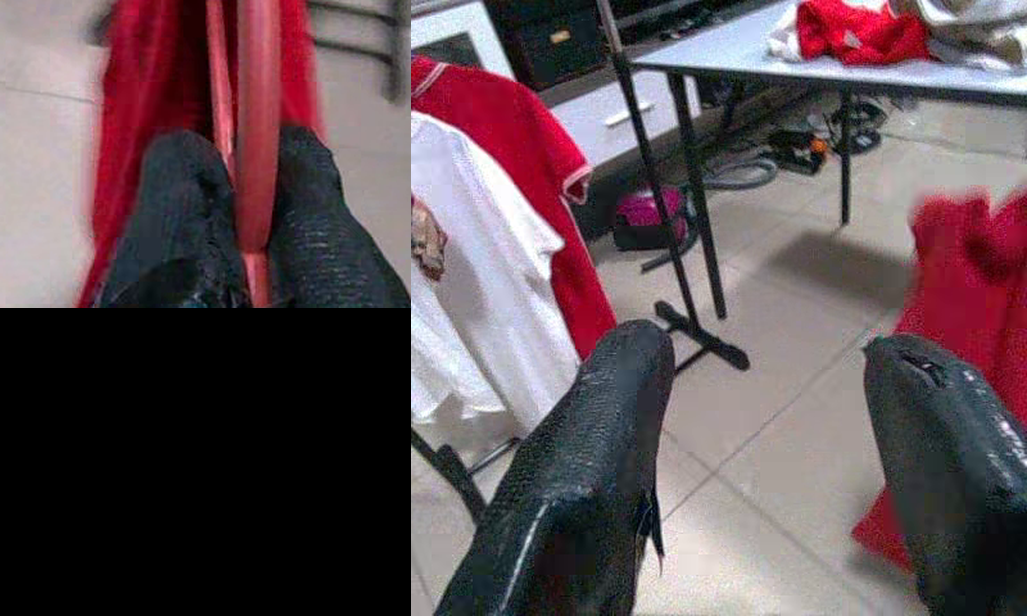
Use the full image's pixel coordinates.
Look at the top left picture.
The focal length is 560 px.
- Looking at this photo, would you say the point at (x=300, y=158) is nearer to the camera than the point at (x=192, y=115)? (yes/no)
- Yes
- Looking at this photo, would you say the point at (x=149, y=89) is nearer to the camera than the point at (x=305, y=269)? (yes/no)
- No
- What's the length of the vector from the point at (x=300, y=158) to the point at (x=305, y=269)? Tell me briefly.
- My estimate is 0.8 in.
- From this vantage point, how far off is the point at (x=273, y=151)? Tell me briefly.
- Close to 2.6 in.
- Now find how far the point at (x=217, y=161) is from the point at (x=149, y=89). Tell me briefly.
- Looks like 1.8 in.
- Does the point at (x=152, y=173) fall at a range of less than 2 in from the camera? (yes/no)
- No
- Depth of the point at (x=217, y=161) from the viewer? Tell me briefly.
- Roughly 3.1 in.
